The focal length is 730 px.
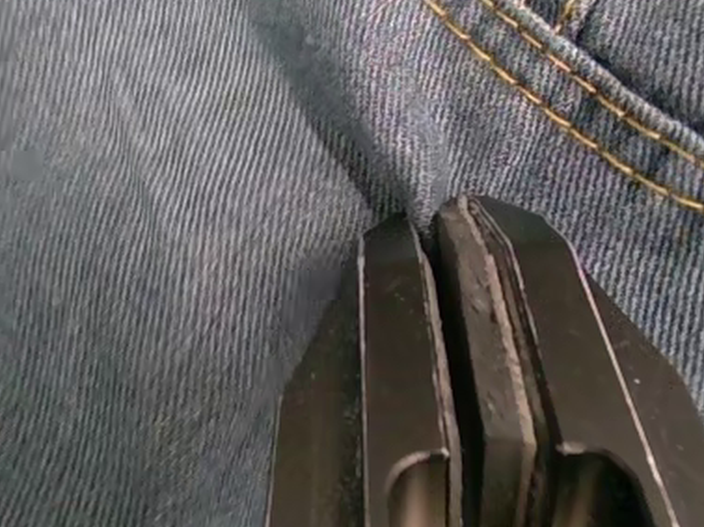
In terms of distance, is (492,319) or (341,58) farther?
(341,58)

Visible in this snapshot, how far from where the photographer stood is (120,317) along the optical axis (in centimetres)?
9.2

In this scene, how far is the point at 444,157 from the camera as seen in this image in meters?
0.093

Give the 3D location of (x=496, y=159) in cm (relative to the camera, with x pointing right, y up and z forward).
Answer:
(1.9, 1.4, 9.4)

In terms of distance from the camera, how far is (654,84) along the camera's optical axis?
0.089 metres

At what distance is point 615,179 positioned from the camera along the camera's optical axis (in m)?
0.090

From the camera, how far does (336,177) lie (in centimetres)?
9.5

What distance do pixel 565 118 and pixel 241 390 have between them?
53 millimetres

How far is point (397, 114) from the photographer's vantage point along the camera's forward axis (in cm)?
9.2

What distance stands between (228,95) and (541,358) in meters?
0.057

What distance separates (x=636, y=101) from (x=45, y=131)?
76mm

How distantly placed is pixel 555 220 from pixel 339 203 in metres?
0.028

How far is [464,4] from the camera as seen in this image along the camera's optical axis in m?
0.094

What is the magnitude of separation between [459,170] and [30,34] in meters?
0.060

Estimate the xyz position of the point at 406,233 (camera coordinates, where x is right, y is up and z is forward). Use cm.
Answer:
(0.6, 0.3, 8.1)

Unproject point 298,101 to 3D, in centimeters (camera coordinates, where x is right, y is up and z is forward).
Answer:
(-0.7, 2.2, 9.7)

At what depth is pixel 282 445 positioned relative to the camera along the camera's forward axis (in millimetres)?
63

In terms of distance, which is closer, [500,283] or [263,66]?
[500,283]

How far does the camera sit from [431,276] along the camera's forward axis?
7.4 cm

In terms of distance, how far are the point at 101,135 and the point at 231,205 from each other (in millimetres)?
20
